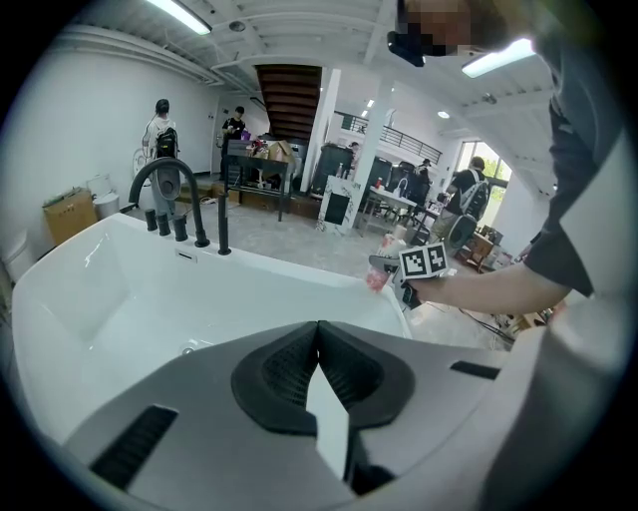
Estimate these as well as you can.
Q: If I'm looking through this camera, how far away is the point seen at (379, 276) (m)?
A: about 0.42 metres
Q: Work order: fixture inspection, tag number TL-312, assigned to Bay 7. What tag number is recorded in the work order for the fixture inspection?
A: The recorded tag number is TL-312.
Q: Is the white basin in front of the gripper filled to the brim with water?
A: No, it is not.
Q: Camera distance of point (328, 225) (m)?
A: about 2.17 metres
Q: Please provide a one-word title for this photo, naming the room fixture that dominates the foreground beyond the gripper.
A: Bathtub
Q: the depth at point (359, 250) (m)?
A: about 2.03 metres
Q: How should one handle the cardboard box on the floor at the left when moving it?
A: Support it from underneath with both hands.
